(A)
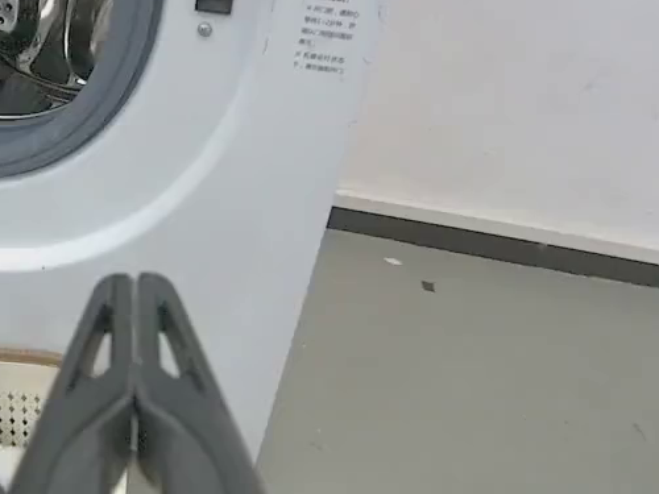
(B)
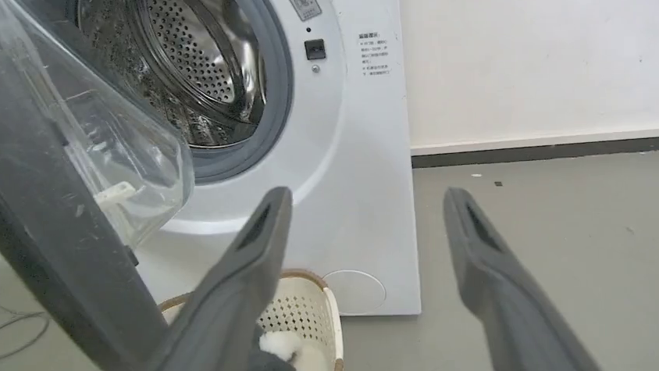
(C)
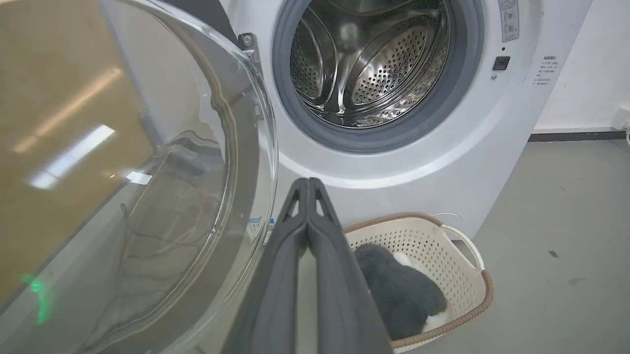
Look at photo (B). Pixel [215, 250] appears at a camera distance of 62 centimetres.
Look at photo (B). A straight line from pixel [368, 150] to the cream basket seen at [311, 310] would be 29 centimetres long.
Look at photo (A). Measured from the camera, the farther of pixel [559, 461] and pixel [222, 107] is pixel [559, 461].
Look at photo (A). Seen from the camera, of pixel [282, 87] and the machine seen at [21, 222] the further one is the machine seen at [21, 222].
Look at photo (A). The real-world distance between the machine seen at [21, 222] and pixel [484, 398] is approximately 62 centimetres.
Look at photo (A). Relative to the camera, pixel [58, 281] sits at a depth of 51 centimetres.
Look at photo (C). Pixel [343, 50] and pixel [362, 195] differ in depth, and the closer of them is pixel [362, 195].
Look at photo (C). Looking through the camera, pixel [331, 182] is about 54 centimetres away.
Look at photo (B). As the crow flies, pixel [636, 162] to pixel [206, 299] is 119 centimetres.
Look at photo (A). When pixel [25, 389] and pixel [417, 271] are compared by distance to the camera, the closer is pixel [25, 389].
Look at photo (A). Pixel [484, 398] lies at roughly 88 centimetres from the camera.
